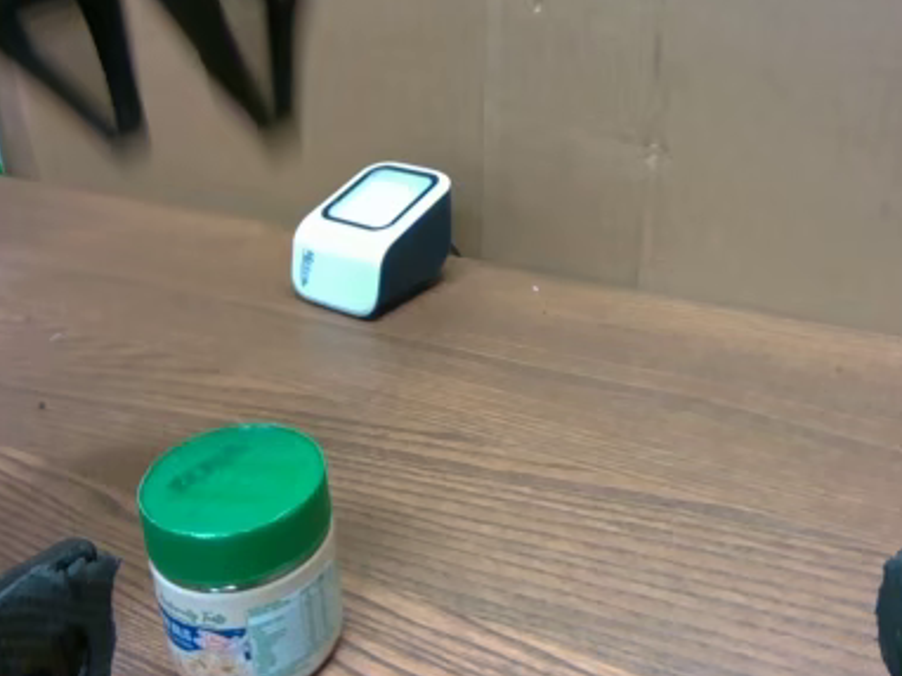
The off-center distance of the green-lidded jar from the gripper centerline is 9.8cm to the left.
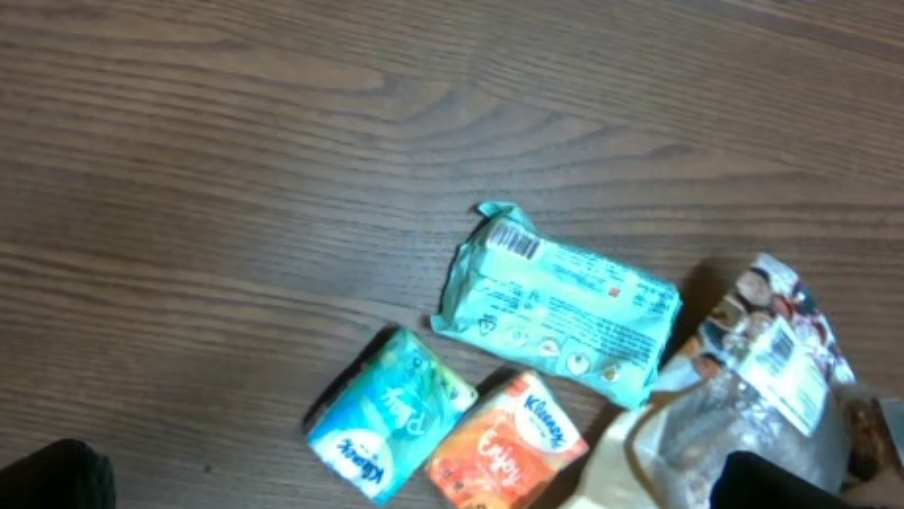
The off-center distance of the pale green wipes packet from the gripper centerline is 7.4cm to the right.
